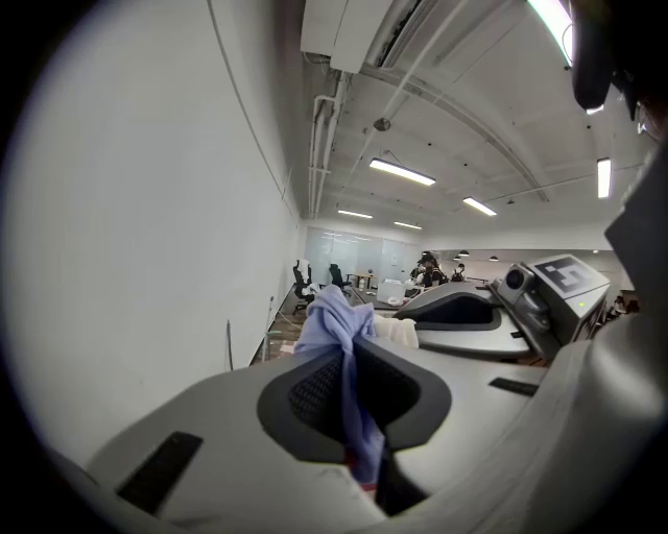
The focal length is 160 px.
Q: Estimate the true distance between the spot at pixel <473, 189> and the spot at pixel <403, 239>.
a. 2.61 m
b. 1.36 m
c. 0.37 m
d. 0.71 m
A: a
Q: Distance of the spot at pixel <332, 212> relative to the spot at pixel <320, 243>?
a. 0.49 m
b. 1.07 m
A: b
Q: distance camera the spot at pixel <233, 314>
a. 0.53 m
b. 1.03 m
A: b
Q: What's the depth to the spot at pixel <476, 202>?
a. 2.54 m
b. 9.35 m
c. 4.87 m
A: a
